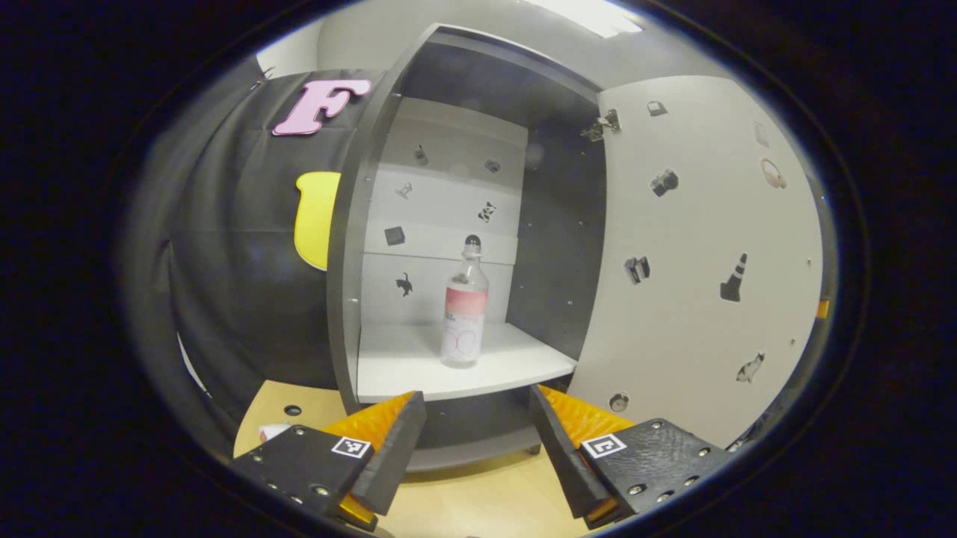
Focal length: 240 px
1. What's the distance to the bottle from the camera position?
140 mm
2. Does a 10 mm opening suffice to grasp the bottle across its width? Reply YES or NO.
NO
